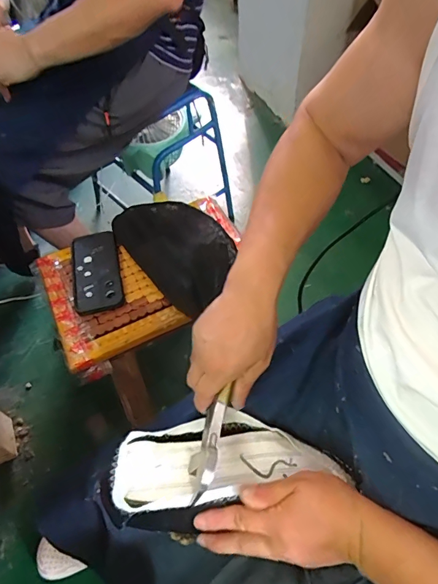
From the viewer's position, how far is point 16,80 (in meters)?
0.705

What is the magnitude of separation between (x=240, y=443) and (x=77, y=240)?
474 mm

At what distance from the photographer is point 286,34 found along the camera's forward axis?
1.602m

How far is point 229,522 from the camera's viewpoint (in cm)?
36.5

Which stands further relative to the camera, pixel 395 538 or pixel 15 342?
pixel 15 342

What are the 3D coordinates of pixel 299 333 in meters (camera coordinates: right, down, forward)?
(0.095, 0.049, 0.471)

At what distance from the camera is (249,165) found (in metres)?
1.654

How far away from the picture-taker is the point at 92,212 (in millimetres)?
1436

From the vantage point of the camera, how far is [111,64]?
0.751 meters

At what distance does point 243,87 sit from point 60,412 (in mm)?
1660

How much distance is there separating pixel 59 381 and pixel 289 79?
4.863ft

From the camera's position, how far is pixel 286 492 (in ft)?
1.208

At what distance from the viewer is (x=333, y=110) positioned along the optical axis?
1.220ft

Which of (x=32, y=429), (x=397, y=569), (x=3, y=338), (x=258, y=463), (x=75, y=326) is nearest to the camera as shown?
(x=397, y=569)

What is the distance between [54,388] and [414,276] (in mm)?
1016

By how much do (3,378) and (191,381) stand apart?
874 mm

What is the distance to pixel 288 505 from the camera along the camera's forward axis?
359mm

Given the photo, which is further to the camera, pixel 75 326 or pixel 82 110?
pixel 82 110

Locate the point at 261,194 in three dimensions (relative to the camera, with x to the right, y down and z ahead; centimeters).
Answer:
(4.6, -10.7, 43.6)

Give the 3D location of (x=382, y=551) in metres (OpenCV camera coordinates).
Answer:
(0.133, 0.211, 0.323)

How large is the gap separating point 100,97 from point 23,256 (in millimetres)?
580

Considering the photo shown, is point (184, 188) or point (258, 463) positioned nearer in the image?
point (258, 463)

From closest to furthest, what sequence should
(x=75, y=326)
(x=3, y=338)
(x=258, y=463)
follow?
1. (x=258, y=463)
2. (x=75, y=326)
3. (x=3, y=338)
